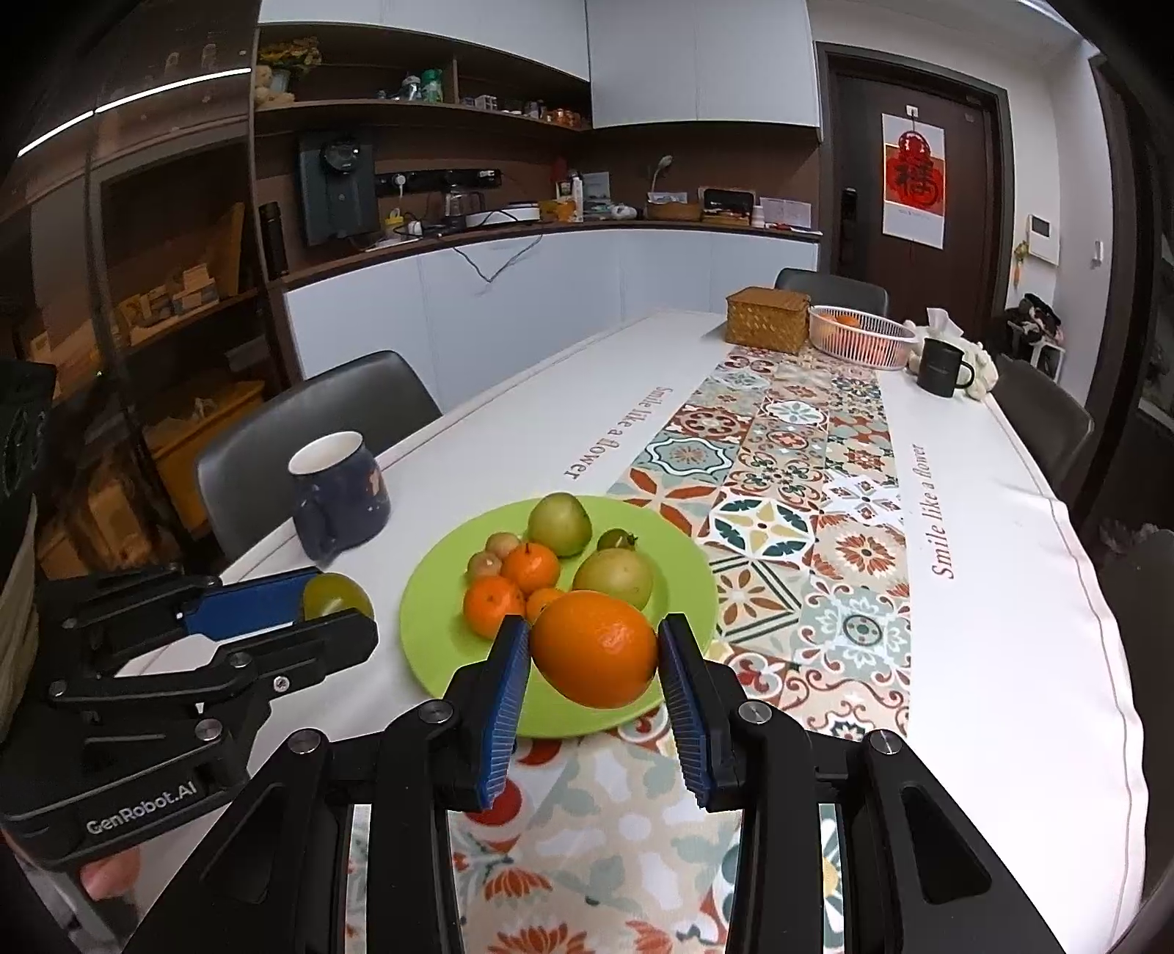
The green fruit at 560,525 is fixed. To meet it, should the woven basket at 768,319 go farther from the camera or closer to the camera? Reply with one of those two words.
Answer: Closer
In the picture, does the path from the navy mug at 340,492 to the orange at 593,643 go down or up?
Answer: Down
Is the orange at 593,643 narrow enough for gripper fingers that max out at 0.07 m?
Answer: Yes
